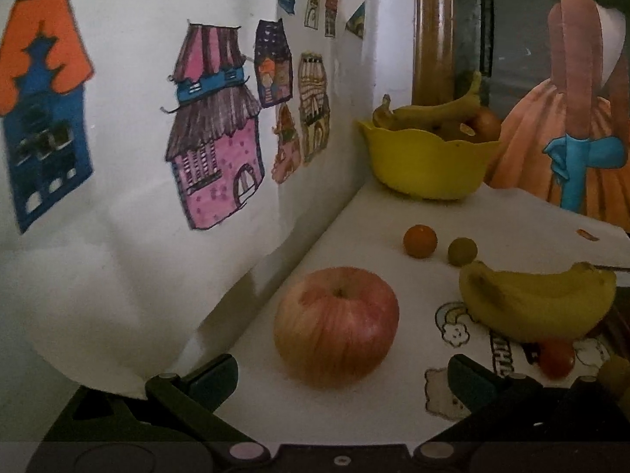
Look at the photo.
Operator: Turning the camera which way, left or right, would fail to move the brownish fruit located at (419, 239) toward the centre of the frame?
Robot: Left.
Operator: Is this statement true or false: the brownish fruit located at (419, 239) is smaller than the red apple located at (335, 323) in real life?
Robot: True.
Operator: If the arms must not cross, with one working from the image's left and the other from its right, which object goes to the right arm, the banana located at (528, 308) or the brownish fruit located at (419, 239)?
Robot: The banana.
Operator: Shifting the red apple which way, right or left in the camera view, would widen the horizontal gap between it and the banana?
Robot: Left.
Operator: For which would a laser rangefinder at the camera measure a longer light flight time: the red apple or the brownish fruit located at (419, 239)?
Robot: The brownish fruit.
Operator: Assuming they are the same real size, which would fill less of this camera's frame, the red apple or the brownish fruit located at (419, 239)?
Robot: The brownish fruit.
